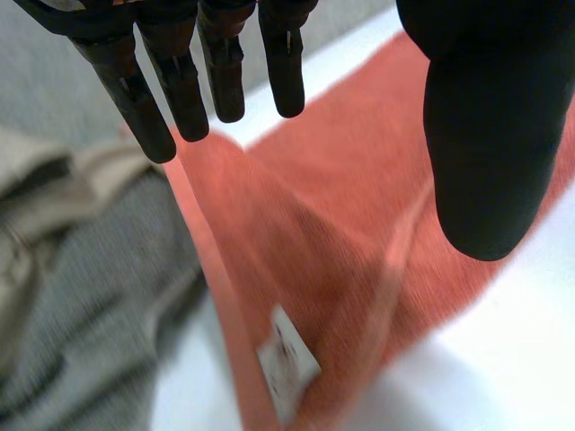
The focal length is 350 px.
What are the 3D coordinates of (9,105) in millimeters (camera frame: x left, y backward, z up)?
(416, -522, 169)

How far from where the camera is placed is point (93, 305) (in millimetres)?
204

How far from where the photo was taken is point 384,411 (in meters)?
0.15

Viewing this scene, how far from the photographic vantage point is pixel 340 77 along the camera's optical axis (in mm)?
520

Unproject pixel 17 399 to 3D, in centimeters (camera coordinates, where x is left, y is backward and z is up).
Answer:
(15.2, -19.7, -10.2)

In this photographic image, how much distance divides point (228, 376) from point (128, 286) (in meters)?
0.08

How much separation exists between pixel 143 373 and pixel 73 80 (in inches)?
20.51

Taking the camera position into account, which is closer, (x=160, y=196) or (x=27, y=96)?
(x=160, y=196)

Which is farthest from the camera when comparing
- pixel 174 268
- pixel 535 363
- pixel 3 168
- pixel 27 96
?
pixel 27 96

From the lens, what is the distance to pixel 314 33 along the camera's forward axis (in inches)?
28.02

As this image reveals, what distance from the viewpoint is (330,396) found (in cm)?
16.0

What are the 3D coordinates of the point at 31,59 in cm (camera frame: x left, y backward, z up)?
(37.8, -51.6, 23.5)

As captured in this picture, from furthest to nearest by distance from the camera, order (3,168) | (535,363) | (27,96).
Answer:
1. (27,96)
2. (3,168)
3. (535,363)

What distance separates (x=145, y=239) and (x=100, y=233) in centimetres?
2.7

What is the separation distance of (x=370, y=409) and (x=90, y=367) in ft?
0.51

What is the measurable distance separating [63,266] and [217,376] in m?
0.11

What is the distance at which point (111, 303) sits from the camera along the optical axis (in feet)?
0.68

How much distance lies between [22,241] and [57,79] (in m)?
0.46

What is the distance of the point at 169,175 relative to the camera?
0.849 ft

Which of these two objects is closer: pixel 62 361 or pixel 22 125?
pixel 62 361

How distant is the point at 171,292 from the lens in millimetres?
225

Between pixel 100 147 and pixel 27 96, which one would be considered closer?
pixel 100 147

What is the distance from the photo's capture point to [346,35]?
732mm
